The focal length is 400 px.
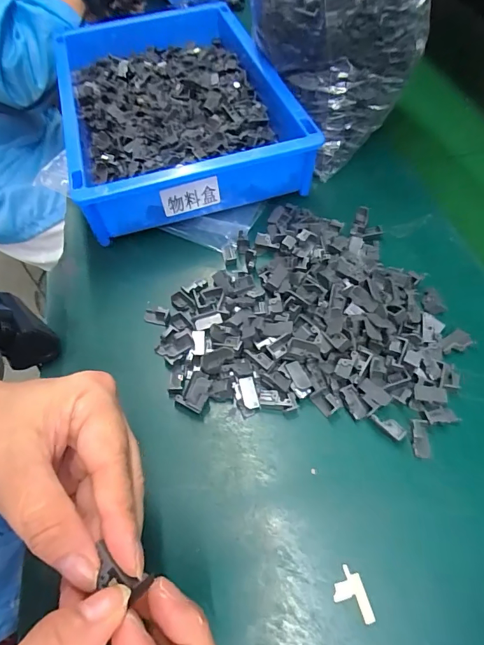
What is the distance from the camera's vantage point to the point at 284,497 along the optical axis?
25.1 cm

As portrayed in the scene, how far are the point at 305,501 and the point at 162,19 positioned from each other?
551 millimetres

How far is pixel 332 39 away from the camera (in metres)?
0.328

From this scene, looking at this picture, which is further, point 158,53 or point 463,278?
point 158,53

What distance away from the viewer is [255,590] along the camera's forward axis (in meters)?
0.228

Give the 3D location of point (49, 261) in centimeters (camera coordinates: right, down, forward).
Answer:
(-37.2, -11.8, 75.9)

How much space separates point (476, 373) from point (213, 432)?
0.618ft

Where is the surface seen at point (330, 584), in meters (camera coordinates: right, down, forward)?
(0.048, 0.143, 0.228)

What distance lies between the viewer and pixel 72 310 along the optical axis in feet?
1.078

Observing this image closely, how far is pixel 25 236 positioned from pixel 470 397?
0.731 m

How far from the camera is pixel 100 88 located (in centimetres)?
43.4

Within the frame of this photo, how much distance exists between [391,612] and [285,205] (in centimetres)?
30.1

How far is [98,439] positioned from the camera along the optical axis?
0.553 feet

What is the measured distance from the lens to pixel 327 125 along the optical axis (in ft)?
1.257

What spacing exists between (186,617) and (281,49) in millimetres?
421

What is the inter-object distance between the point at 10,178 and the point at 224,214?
49.8cm

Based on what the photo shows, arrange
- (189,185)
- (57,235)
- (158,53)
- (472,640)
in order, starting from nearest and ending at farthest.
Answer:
(472,640) < (189,185) < (158,53) < (57,235)

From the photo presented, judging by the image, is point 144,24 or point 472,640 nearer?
point 472,640

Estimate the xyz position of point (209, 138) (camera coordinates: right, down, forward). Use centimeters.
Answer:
(-3.0, -16.9, 36.0)

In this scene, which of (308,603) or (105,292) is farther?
(105,292)

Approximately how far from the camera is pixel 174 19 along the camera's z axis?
1.564 feet

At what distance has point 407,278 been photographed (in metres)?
0.318

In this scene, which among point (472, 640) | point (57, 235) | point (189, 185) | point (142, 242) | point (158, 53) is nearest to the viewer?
point (472, 640)
